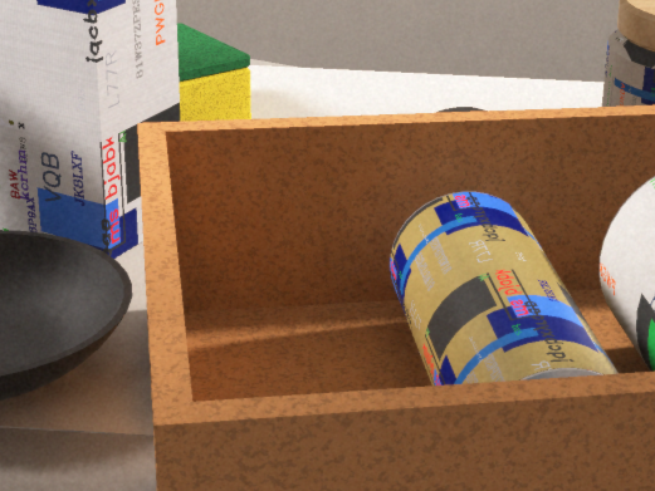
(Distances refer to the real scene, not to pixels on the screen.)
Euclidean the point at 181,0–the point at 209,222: 240 cm
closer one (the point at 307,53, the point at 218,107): the point at 218,107
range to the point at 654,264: 46 cm
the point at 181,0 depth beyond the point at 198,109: 217 cm
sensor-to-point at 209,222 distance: 53 cm
